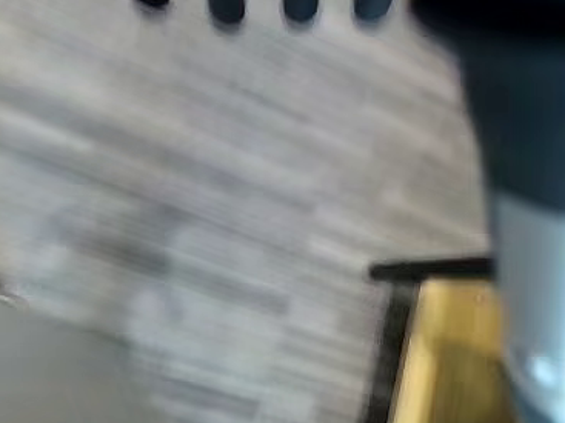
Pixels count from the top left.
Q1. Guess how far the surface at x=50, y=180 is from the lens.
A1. 23.2 inches

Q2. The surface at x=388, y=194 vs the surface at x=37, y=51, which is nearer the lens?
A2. The surface at x=37, y=51

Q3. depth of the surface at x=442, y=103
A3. 32.4 inches

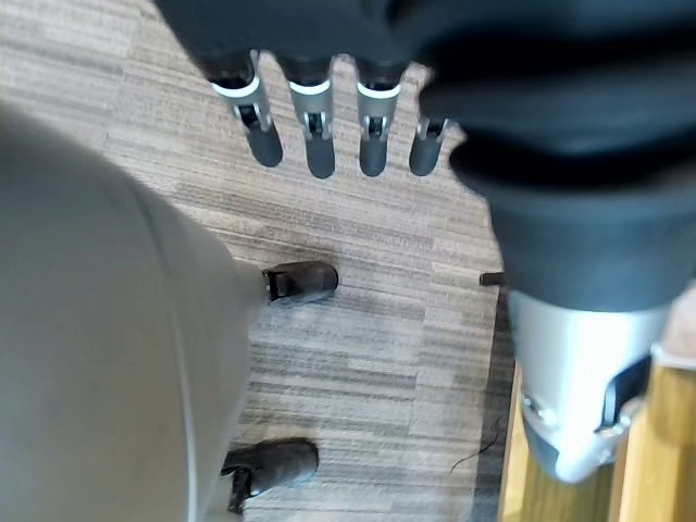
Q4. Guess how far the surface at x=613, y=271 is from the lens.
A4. 3.0 inches

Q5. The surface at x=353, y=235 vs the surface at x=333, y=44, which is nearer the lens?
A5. The surface at x=333, y=44

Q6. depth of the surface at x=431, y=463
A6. 25.2 inches

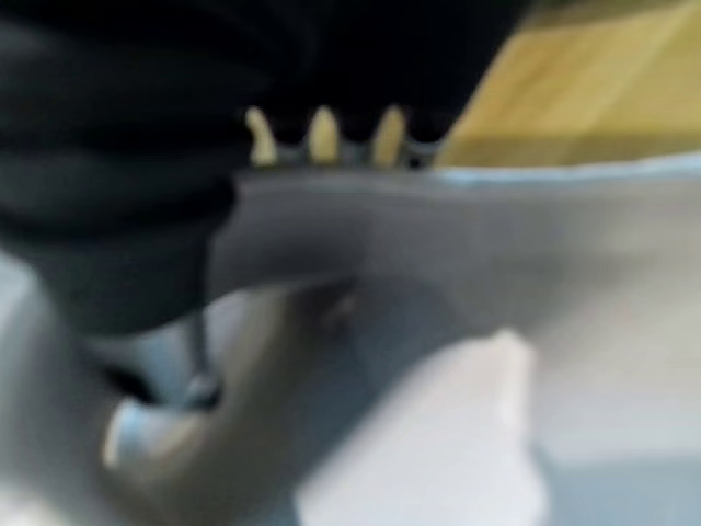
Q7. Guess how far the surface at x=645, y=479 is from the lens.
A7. 4.3 inches

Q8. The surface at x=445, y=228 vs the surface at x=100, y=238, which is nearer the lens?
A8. The surface at x=100, y=238

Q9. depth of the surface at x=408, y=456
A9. 5.0 inches

